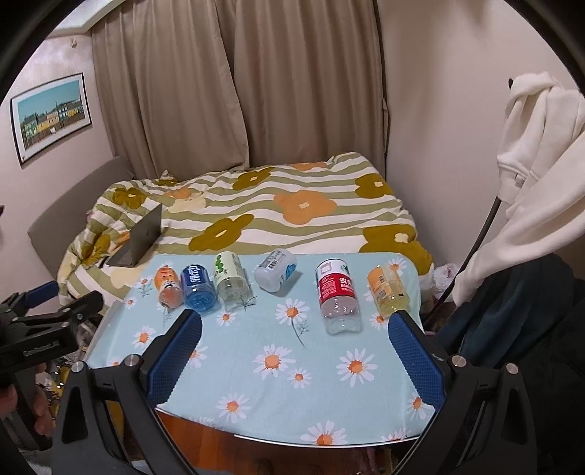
Which side edge of the image, left or right, would the yellow cup at column 387, row 289 reach if pushed sideways along the longest route out?

left

Nudging the yellow cup at column 387, row 289 so it sits further from the image's vertical centre line means moving it which way, right or left?

right

To switch this shot from landscape to portrait, suppose you rotate it a quarter turn to the left, counterclockwise. Would the orange cup at column 167, row 287 then sit below or above the red cup at column 336, row 292?

below

Suppose the robot is aiming for the orange cup at column 167, row 287 but is positioned above the red cup at column 336, row 292 by mistake. To fix this, should it move left or right?

left

